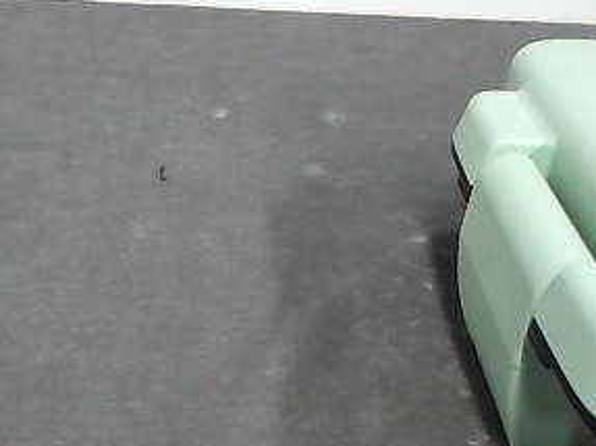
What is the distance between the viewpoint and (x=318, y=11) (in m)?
0.708

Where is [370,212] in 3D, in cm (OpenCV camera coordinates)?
(3.3, -0.5, 43.9)

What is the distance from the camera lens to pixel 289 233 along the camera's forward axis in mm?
416

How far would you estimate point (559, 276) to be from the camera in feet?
0.848

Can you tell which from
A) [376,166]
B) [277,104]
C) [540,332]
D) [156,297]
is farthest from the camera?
[277,104]

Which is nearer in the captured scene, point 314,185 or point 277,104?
point 314,185

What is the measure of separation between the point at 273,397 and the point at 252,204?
0.452ft

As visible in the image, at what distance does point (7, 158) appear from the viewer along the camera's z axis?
0.457 m

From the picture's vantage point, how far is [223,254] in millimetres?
397

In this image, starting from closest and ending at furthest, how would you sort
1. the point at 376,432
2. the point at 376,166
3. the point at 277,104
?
the point at 376,432, the point at 376,166, the point at 277,104

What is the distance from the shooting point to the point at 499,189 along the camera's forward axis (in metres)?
0.313

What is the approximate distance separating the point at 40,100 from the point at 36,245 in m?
0.159

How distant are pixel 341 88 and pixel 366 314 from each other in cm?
24.0

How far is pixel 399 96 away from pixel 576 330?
1.122 feet

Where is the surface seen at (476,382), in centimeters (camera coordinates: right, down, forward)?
(6.3, 5.6, 33.3)

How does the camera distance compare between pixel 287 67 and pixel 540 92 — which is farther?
pixel 287 67

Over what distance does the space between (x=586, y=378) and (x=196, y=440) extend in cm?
12.4

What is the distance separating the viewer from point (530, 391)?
287 mm

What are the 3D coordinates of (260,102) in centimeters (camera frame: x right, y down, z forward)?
(-2.2, -6.9, 54.7)

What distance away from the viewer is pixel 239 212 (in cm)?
42.9

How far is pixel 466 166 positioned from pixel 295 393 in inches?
4.12

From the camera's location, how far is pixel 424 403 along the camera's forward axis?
1.055ft

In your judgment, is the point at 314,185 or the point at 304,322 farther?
the point at 314,185
